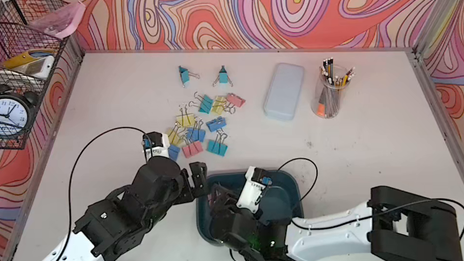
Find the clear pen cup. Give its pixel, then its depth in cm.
(332, 81), 93.3 cm
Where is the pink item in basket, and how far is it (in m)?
(61, 22), 0.786 m
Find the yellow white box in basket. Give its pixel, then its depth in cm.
(39, 64), 75.2 cm
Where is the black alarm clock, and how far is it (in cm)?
(6, 115), 68.6 cm
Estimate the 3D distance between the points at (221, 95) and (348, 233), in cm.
65.3
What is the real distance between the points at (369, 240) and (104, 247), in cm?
36.5
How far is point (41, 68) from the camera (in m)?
0.74
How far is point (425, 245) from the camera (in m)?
0.46
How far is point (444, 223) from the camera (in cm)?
48.8
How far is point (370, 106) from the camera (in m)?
1.08
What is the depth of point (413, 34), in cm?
123.4
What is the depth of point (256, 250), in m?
0.64
